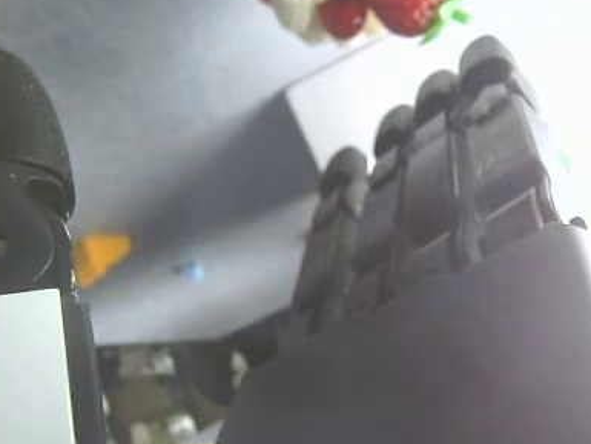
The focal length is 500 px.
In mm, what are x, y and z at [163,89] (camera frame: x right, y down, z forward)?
(-57, -57, 224)

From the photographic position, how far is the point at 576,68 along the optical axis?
0.218m

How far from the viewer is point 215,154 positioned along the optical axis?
11.65 inches

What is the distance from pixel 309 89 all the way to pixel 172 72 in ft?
0.227

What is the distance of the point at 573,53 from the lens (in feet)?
0.722

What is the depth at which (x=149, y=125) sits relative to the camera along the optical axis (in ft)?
0.801

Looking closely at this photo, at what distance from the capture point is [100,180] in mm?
274

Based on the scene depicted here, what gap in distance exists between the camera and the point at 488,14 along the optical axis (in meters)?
0.234

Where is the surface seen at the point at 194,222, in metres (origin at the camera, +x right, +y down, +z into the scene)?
(-0.073, 0.000, 0.375)

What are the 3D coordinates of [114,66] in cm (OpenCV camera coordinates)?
(-6.9, -6.0, 20.0)

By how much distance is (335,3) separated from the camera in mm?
138

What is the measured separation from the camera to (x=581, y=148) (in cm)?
20.9

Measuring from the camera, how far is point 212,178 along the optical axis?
321 millimetres
